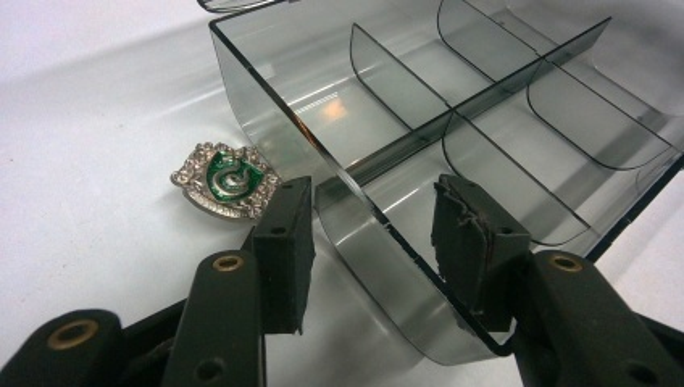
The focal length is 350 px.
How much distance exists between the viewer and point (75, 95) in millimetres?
149

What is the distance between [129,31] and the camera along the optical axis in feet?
0.570

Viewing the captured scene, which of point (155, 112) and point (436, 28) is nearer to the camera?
point (155, 112)

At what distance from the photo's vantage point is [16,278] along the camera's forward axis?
10.9 centimetres

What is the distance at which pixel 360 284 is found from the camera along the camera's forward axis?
0.389 feet

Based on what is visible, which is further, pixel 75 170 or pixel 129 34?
pixel 129 34

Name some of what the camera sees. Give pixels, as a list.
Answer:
- clear box [484, 121]

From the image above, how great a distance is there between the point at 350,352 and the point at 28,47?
0.197 meters

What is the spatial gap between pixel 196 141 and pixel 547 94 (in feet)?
0.551

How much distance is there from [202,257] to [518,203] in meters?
0.119

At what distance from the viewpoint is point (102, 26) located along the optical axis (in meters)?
0.174

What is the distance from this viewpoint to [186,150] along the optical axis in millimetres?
140

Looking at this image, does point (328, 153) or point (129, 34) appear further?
point (129, 34)

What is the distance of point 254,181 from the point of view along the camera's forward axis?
4.99 inches

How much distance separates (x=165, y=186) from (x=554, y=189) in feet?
0.514

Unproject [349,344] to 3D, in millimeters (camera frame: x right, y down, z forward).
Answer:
(2, 47, 109)

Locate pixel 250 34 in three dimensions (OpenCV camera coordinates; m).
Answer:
(-0.033, -0.057, 0.125)

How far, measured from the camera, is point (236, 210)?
0.117m
